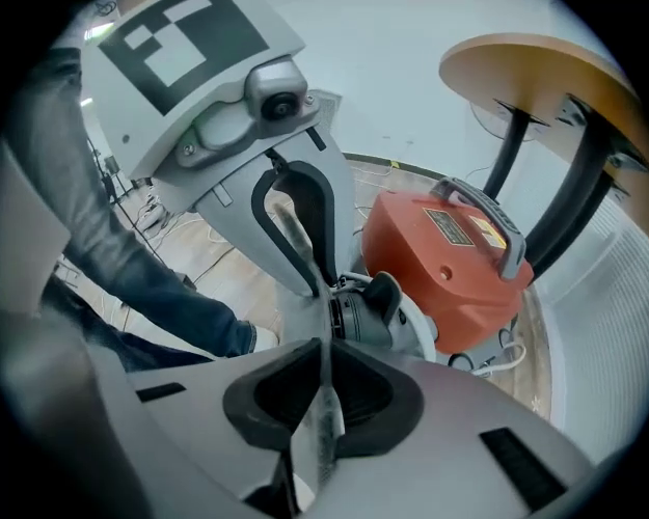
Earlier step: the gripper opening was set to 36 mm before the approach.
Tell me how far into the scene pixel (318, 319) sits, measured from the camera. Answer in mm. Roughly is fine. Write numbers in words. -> one hundred thirteen millimetres
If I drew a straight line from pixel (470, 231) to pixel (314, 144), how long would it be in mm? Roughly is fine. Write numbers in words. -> one hundred ninety-two millimetres
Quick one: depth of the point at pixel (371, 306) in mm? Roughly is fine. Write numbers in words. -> one hundred twenty-eight millimetres
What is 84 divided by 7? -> 12
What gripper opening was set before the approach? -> The gripper opening was set to 36 mm.
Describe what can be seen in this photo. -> A wide-angle view shows a grey and black gripper with a black-and-white square marker above it, in a room with a pale floor. An orange-red machine with a grey handle stands near a table with a wooden top and black legs. On the left are the legs of someone in dark trousers, with cables on the floor nearby.
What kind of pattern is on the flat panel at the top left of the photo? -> It has a black-and-white pattern of squares, like a printed marker.
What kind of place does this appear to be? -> Indoors, in a room with pale walls
